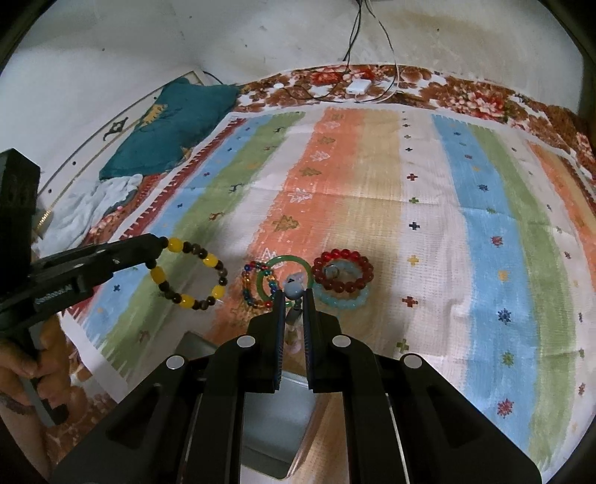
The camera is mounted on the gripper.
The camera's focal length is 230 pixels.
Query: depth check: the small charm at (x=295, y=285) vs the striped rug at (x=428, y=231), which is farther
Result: The striped rug
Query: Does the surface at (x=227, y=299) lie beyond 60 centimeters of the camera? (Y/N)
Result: N
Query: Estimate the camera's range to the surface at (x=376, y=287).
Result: 25.8 centimeters
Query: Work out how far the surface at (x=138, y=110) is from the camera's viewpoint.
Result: 70.8 centimeters
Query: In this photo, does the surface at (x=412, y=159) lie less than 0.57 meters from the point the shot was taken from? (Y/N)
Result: Y
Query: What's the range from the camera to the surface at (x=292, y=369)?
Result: 21.9 centimeters
